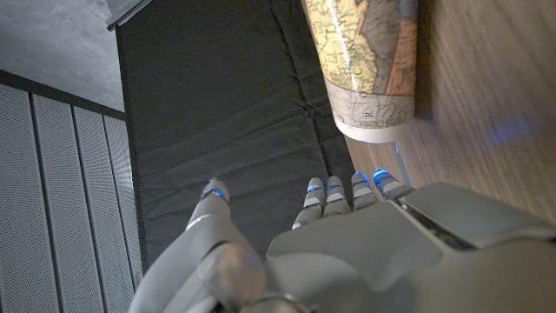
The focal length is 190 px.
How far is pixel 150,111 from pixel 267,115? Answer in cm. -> 54 cm
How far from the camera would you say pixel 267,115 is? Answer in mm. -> 689 mm
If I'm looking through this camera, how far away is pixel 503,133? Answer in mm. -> 115 mm
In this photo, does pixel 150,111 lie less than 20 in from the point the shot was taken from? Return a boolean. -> false
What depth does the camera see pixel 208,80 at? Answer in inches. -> 30 in
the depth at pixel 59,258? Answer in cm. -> 106 cm
